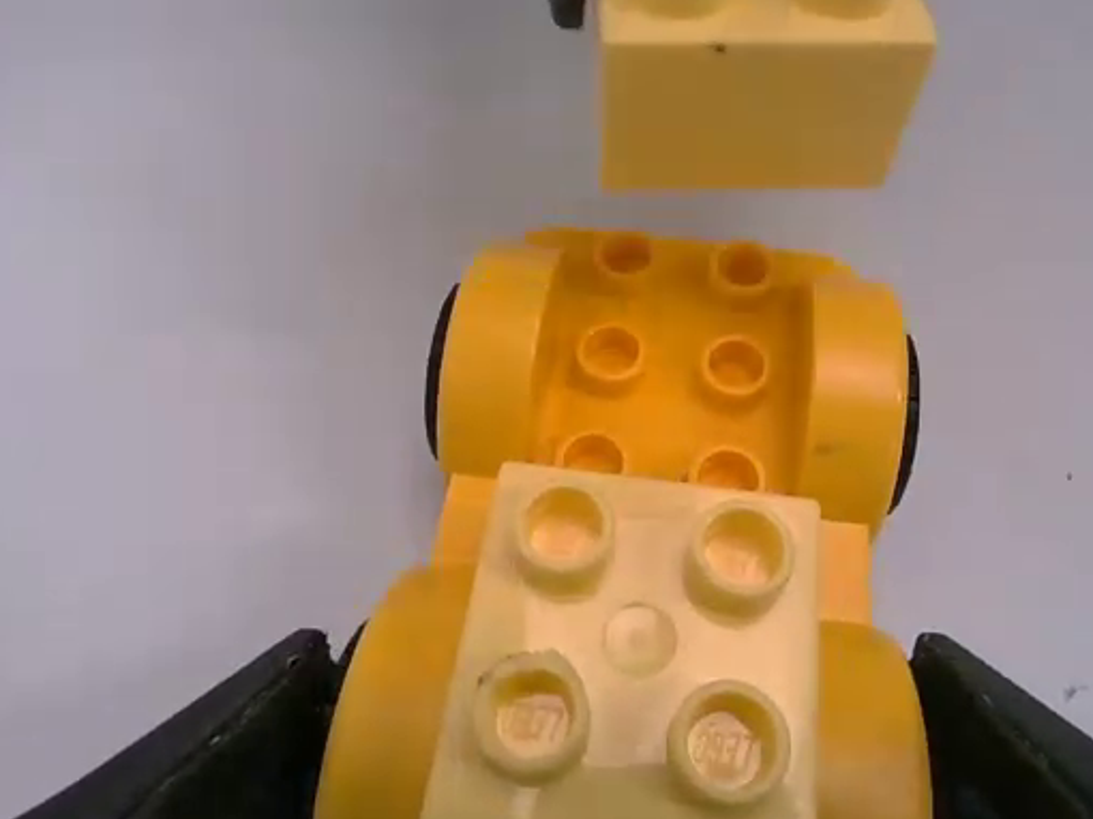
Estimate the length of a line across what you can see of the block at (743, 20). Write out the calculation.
True size ≈ 3.2 cm
Endpoints: (599, 22), (932, 19)
Size in pixels = √((932 - 599)² + (22 - 19)²) = 333 px
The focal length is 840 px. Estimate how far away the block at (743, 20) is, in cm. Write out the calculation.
Depth = focal length · true size / size in pixels = 840 · 3.2 / 333 = 8.1 cm
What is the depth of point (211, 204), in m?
0.154
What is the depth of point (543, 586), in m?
0.077
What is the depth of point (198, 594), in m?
0.115
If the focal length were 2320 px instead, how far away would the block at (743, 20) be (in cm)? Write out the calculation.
Depth = focal length · true size / size in pixels = 2320 · 3.2 / 333 = 22.3 cm
